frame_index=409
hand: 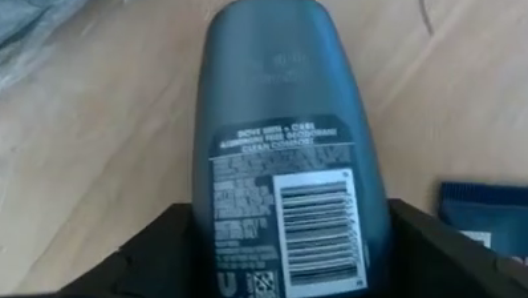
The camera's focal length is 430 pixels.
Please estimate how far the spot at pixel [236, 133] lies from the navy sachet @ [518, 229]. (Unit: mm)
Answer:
about 81 millimeters
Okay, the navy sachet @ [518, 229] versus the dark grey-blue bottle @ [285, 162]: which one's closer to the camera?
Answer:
the dark grey-blue bottle
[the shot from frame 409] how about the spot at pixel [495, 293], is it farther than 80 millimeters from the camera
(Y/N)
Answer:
N
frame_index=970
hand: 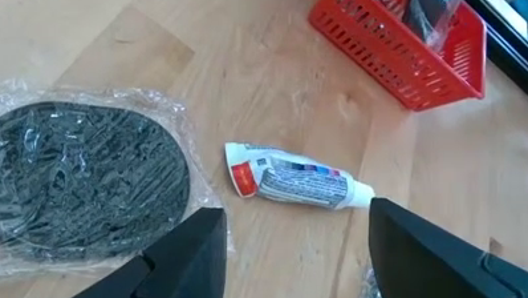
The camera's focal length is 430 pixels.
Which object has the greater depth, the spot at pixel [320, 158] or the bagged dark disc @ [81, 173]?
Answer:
the spot at pixel [320, 158]
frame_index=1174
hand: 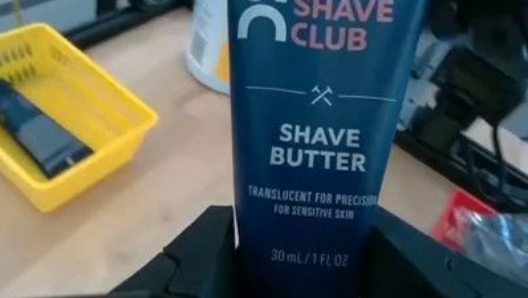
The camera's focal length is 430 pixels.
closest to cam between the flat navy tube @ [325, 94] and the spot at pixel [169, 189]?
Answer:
the flat navy tube @ [325, 94]
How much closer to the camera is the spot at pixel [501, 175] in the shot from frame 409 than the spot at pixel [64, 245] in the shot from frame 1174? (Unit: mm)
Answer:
201 millimeters
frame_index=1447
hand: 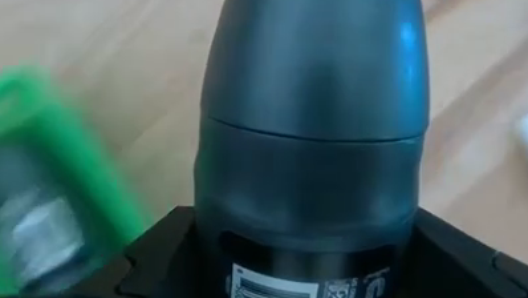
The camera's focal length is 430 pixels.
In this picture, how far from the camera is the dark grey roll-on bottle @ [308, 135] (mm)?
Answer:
about 75 millimeters
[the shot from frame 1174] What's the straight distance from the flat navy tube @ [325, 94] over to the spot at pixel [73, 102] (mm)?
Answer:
about 374 millimeters
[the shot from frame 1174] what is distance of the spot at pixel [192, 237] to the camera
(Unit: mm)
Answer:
about 83 millimeters
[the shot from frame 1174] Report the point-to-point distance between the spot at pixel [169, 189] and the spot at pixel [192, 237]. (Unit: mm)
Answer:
about 306 millimeters
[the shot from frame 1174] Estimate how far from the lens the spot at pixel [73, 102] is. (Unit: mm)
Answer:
about 396 millimeters
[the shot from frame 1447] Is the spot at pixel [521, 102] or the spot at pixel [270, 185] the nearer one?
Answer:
the spot at pixel [270, 185]
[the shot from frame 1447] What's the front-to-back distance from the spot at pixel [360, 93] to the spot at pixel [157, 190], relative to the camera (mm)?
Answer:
about 138 millimeters
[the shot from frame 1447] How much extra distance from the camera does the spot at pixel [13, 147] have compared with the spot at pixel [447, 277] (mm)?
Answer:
about 103 millimeters
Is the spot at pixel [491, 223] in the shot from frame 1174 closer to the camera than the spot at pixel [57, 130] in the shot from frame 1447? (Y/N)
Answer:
N
